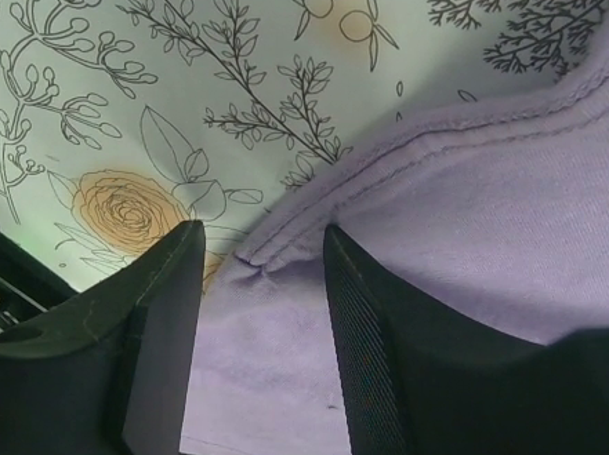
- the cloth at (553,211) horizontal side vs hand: right
